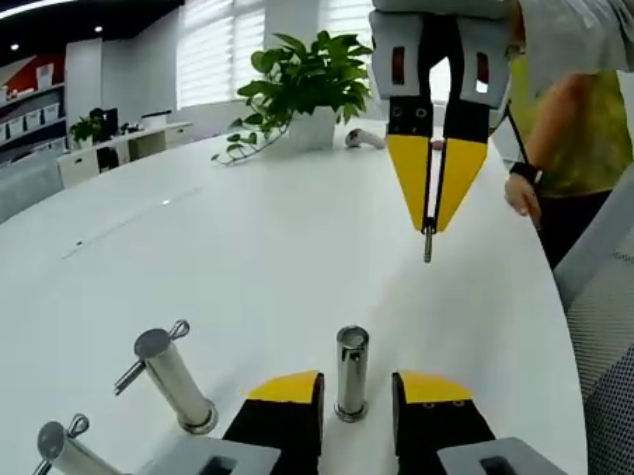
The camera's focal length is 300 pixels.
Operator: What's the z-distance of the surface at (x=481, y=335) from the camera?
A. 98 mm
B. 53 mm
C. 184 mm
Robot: C.
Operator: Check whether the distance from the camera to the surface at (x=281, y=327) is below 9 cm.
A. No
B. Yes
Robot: A.
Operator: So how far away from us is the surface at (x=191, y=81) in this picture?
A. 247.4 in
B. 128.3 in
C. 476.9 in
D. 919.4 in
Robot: B.
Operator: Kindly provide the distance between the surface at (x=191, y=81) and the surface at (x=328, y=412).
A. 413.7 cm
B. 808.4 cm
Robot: A.
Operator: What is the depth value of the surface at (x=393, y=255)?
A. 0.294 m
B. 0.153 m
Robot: A.
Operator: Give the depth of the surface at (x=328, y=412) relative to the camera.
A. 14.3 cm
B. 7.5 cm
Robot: A.
